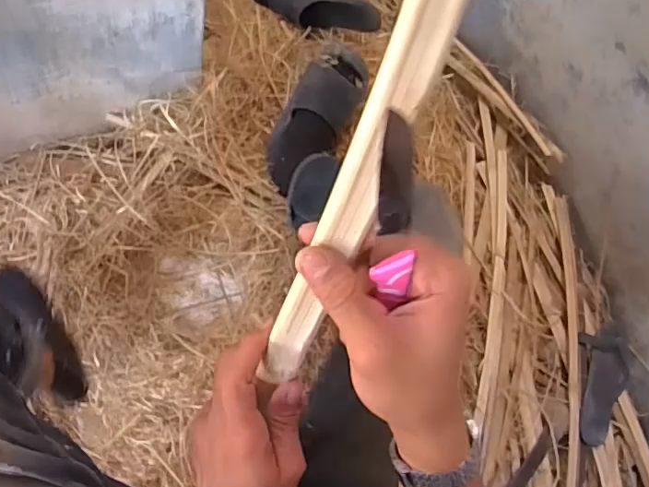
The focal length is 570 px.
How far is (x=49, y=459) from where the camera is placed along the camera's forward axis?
1.247 feet

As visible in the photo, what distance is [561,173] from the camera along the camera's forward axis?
1114mm

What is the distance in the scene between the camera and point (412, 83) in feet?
0.78

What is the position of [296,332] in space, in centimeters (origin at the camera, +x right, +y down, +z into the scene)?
(-1.6, 5.3, 34.0)

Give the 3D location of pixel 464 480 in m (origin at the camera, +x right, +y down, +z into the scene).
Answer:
(0.094, 0.140, 0.322)

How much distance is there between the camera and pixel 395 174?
0.826ft

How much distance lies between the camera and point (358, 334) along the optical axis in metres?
0.29

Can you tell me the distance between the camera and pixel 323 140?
1.08m

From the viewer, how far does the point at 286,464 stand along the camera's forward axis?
362 mm

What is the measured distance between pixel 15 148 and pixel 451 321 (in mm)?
898

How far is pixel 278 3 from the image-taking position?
1080 millimetres

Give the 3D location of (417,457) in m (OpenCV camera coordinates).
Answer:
(0.062, 0.125, 0.324)

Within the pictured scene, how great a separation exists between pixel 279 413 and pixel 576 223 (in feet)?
3.15

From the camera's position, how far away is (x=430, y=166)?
1055 millimetres

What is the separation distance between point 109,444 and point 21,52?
2.057 feet
